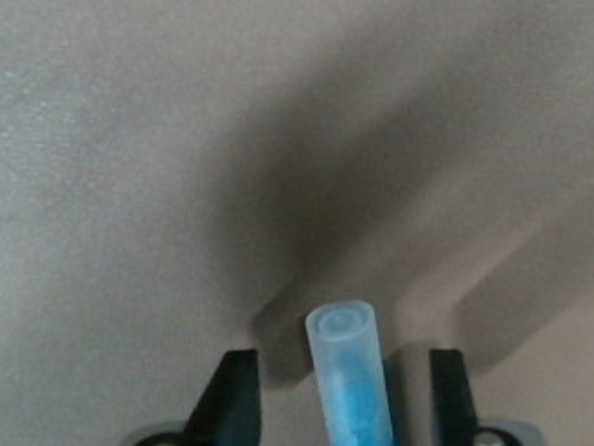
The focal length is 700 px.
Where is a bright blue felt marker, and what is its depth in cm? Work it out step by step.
Location: (342, 328)
Opposite edges: (330, 438), (390, 428)
Apparent size = √((390 − 330)² + (438 − 428)²) = 61 px
True size ≈ 1.4 cm
Depth = focal length × true size / apparent size = 700 × 1.4 / 61 = 16.1 cm
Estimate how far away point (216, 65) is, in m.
0.145
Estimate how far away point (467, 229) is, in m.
0.160
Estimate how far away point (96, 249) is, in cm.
15.6
